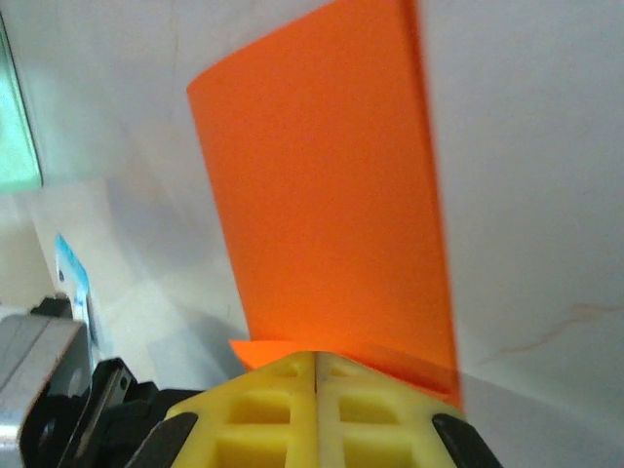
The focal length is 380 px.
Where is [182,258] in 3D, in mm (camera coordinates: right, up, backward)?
(-69, -13, -209)

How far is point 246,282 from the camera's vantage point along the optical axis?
16.6 cm

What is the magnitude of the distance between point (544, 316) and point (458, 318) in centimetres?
2.0

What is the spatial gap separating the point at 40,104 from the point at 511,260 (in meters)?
0.418

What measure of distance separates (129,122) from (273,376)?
188 millimetres

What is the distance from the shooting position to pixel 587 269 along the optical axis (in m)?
0.073

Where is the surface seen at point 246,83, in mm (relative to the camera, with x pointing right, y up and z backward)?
(-22, 51, -130)

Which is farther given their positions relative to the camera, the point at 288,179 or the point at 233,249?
the point at 233,249

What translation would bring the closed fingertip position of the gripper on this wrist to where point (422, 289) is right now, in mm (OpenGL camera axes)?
(28, 19, -7)

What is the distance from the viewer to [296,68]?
112 millimetres

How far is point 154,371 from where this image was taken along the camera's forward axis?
0.314m

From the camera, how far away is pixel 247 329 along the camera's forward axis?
0.582 feet

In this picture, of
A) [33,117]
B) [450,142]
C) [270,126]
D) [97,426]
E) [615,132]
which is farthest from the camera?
[33,117]

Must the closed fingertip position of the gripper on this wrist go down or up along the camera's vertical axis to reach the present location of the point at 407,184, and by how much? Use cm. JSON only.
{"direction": "up", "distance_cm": 4.6}

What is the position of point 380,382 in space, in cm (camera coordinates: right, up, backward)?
(1.4, -2.9, -7.5)

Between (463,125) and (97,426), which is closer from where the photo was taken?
(463,125)

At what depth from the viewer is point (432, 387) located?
0.354 feet

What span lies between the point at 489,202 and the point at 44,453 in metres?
0.157

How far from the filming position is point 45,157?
0.396m

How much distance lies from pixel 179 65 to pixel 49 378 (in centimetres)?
12.4

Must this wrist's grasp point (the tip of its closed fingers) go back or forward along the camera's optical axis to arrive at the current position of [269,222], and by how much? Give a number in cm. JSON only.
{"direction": "forward", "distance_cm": 4.8}

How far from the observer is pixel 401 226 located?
101mm

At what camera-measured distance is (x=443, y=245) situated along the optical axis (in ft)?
0.307

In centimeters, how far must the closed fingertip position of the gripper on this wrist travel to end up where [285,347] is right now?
6.3

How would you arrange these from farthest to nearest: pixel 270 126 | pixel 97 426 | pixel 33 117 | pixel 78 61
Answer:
pixel 33 117
pixel 78 61
pixel 97 426
pixel 270 126

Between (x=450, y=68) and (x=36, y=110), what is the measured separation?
16.53 inches
